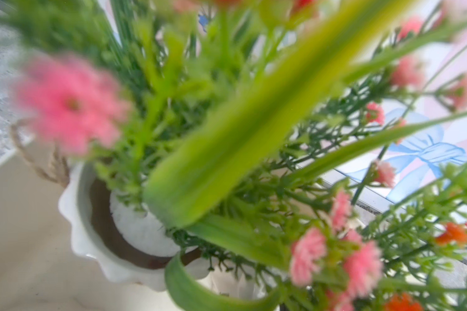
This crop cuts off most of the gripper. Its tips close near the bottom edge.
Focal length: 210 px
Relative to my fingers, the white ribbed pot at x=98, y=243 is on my left.
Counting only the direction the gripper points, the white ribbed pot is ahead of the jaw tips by 0.8 centimetres.
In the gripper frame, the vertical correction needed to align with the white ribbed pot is 2.4 centimetres up.
